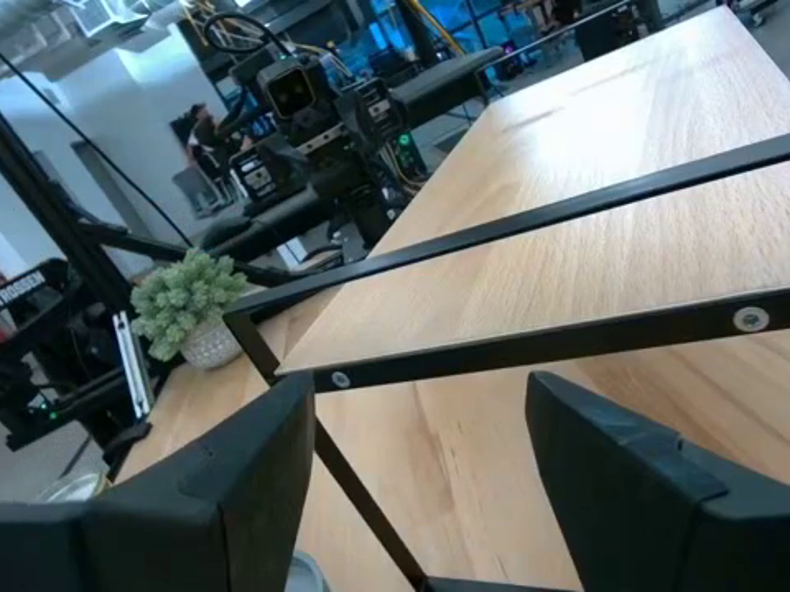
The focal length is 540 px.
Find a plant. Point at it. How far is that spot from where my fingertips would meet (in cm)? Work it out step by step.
Where the fingertips would meet: pixel (430, 391), depth: about 10.9 cm
Plant: pixel (186, 293), depth: about 63.0 cm
Forward = object depth - fingertip depth = 63.0 - 10.9 = 52.1 cm
Right of the fingertips: about -23.7 cm
Down from the fingertips: about -2.7 cm
Distance = sqrt(forward^2 + right^2 + down^2) = sqrt(52.1^2 + (-23.7)^2 + (-2.7)^2) = 57.3 cm
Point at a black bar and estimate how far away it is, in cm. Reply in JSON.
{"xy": [339, 469], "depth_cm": 24.1}
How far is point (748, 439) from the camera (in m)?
0.260
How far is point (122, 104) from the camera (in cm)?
452.4
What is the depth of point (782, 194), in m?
0.159
